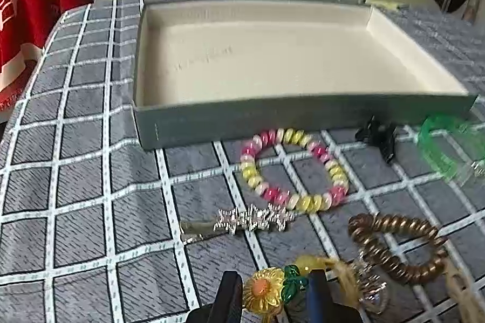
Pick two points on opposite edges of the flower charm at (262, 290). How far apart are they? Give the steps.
Actual size ≈ 1.8 cm
Edge pixels: (261, 314), (264, 269)
Apparent size = sqrt((264 - 261)^2 + (314 - 269)^2) = 45 px
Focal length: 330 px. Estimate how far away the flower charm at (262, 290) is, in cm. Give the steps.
Distance = focal length * actual size / apparent size = 330 * 1.8 / 45 = 13.2 cm
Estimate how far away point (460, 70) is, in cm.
37.8
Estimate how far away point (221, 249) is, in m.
0.174
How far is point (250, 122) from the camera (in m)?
0.215
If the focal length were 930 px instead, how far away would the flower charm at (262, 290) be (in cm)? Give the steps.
Distance = focal length * actual size / apparent size = 930 * 1.8 / 45 = 37.2 cm
